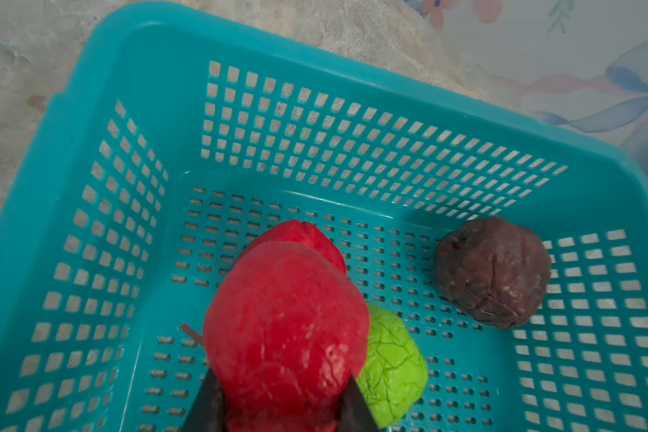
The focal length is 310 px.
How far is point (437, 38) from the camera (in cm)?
36.3
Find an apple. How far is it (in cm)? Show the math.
Position in the image: (285, 347)
Endpoints: (204, 321), (346, 383)
Span in pixels = sqrt((346 - 204)^2 + (383 - 321)^2) = 155 px
True span: about 4.0 cm
Distance = focal length * true span / span in pixels = 310 * 4.0 / 155 = 8.0 cm
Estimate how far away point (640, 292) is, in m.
0.195
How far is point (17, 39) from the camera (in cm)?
23.3
